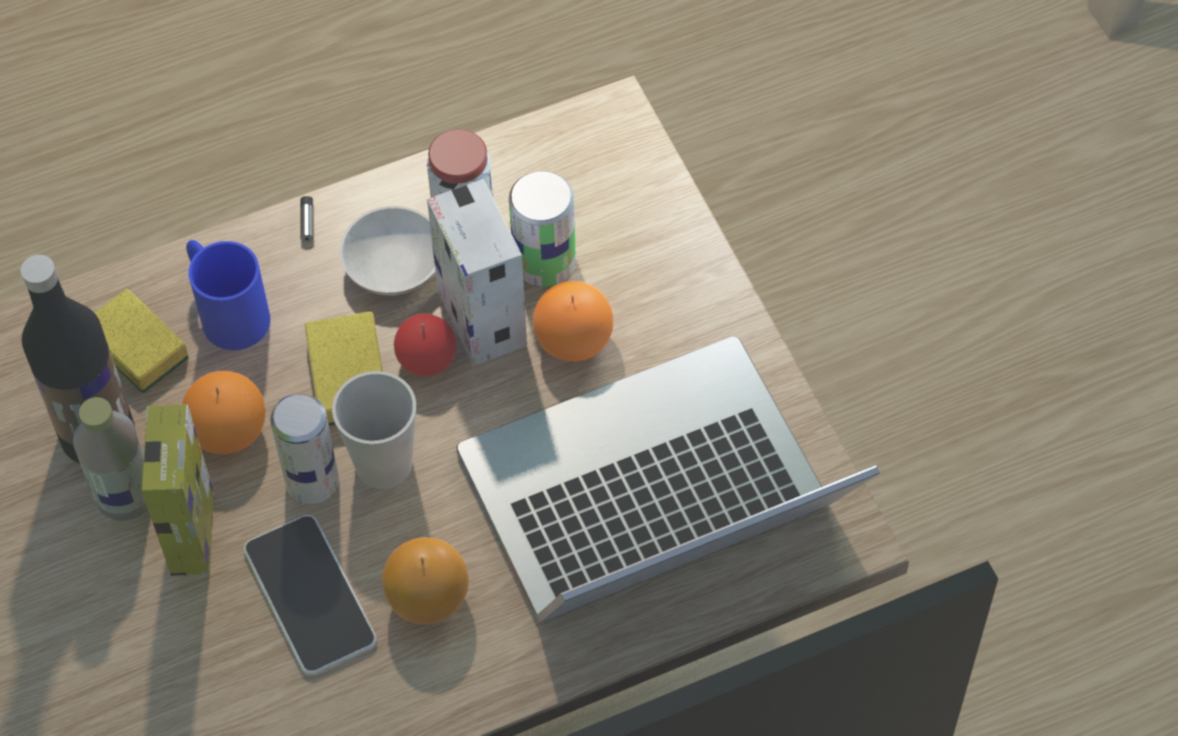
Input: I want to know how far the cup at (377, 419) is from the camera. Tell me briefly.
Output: Estimated at 2.49 metres.
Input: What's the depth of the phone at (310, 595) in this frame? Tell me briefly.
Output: 2.42 metres from the camera.
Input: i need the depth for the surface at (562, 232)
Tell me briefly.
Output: 2.53 metres from the camera.
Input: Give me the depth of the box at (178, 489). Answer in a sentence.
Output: It's 2.30 metres away.
